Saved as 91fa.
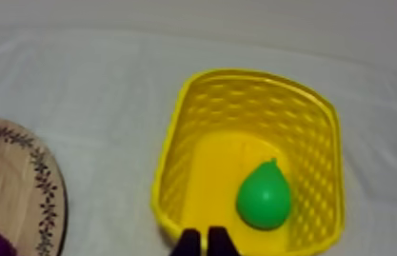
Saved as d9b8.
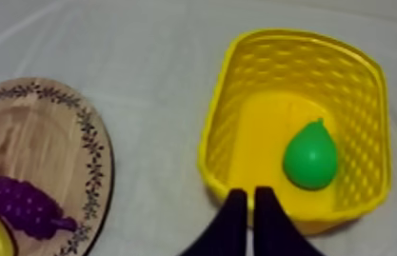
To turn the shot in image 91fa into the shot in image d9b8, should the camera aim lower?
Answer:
yes
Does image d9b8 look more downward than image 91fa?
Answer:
yes
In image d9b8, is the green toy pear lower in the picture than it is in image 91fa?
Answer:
no
